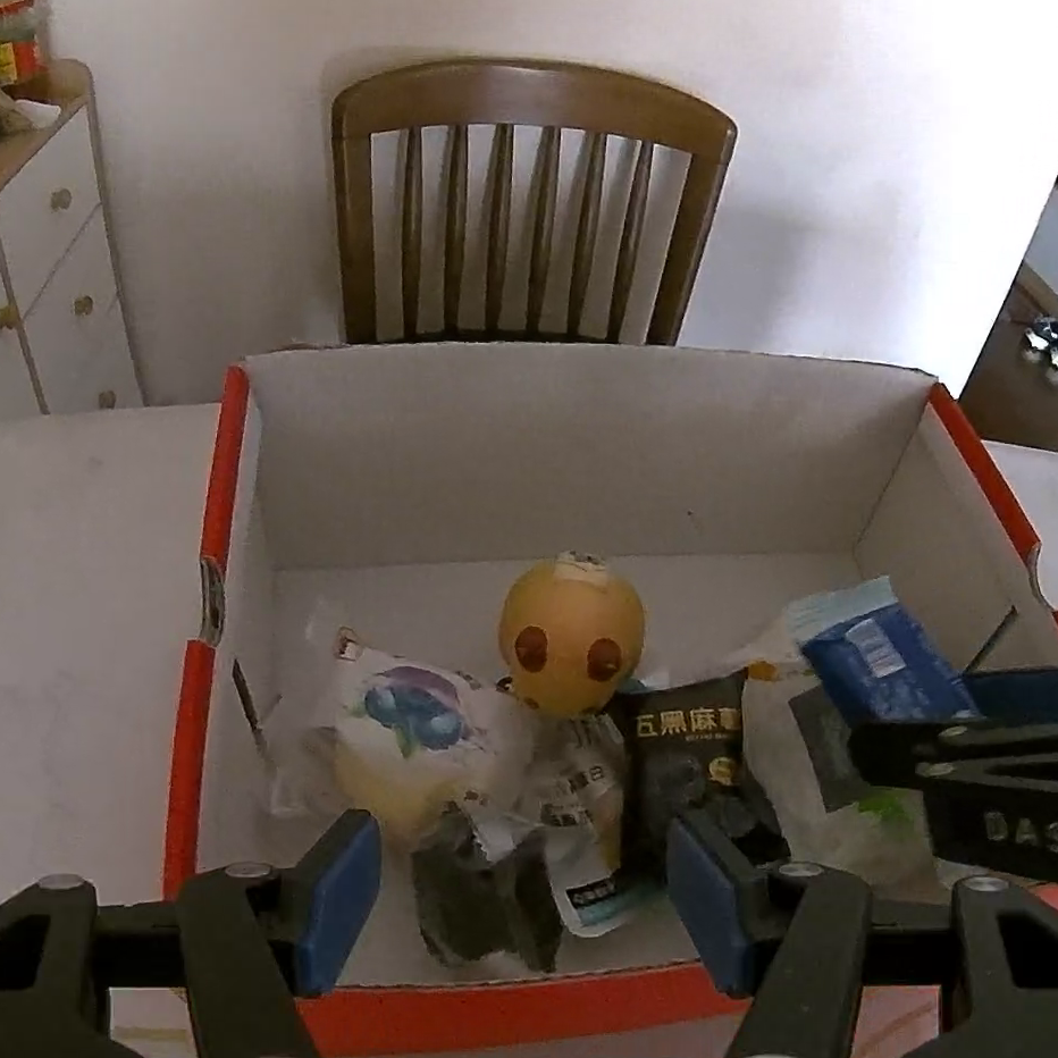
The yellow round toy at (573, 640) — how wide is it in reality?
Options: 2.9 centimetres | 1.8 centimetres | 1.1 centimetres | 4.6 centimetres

4.6 centimetres

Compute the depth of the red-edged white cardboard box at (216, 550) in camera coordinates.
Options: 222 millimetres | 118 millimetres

222 millimetres

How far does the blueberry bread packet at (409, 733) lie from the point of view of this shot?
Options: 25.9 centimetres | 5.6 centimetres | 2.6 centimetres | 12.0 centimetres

25.9 centimetres

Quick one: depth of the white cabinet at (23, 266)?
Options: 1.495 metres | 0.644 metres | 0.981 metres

0.644 metres

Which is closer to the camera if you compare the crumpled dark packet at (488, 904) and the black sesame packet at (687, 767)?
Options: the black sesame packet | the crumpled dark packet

the crumpled dark packet

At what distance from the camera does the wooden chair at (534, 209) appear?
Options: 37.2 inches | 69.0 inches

37.2 inches

